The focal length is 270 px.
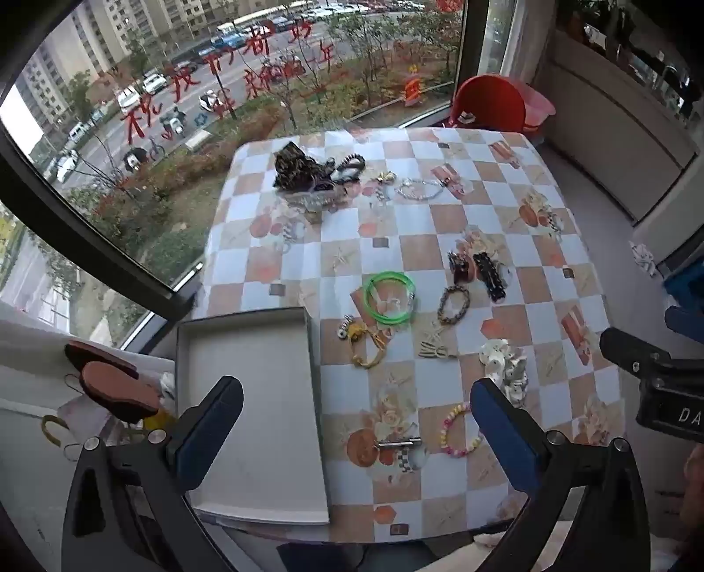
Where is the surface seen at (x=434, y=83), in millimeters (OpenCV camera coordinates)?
(387, -1060, 973)

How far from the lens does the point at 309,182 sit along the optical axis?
47.3 centimetres

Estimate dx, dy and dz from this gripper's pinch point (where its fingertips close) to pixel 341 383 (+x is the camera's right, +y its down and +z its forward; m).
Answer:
(-0.018, 0.078, 0.224)

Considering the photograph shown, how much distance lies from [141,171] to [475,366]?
87.3 cm

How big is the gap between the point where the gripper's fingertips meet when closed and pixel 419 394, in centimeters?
24.6

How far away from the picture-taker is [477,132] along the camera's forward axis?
53.4 cm

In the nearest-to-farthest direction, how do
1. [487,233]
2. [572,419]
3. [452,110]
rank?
[572,419], [487,233], [452,110]

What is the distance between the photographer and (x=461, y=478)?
291 mm

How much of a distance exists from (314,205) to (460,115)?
0.96 m

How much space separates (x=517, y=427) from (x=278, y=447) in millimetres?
334

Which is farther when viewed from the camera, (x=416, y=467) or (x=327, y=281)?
(x=327, y=281)

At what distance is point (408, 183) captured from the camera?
1.565ft

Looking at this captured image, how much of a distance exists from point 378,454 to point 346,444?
4.5 cm

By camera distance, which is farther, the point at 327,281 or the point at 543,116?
the point at 543,116

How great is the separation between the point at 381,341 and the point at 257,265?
23.5 cm

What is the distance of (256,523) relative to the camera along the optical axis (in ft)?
0.91

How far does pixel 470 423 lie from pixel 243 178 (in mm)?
618

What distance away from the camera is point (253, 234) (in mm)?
451

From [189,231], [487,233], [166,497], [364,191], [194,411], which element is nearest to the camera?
[166,497]

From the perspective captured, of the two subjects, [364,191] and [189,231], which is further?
[189,231]

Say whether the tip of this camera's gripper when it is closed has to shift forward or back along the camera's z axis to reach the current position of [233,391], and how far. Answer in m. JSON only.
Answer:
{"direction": "back", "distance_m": 0.036}

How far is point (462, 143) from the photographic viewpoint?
0.52 m

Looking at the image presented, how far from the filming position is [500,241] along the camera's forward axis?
1.373ft

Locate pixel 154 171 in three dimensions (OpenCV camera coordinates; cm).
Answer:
(-54.7, -35.3, 52.8)

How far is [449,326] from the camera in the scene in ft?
1.22

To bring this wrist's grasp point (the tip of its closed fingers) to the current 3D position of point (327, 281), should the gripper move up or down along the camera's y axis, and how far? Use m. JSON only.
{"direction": "up", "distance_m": 0.064}

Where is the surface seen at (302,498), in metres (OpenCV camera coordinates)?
(-0.071, 0.268, 0.293)
